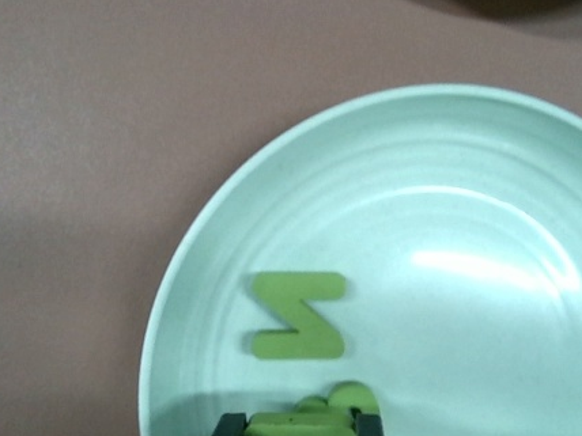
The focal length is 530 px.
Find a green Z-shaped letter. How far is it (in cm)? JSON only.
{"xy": [298, 315], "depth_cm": 17.9}
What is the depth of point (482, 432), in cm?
19.6
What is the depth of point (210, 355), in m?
0.18
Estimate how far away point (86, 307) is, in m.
0.18
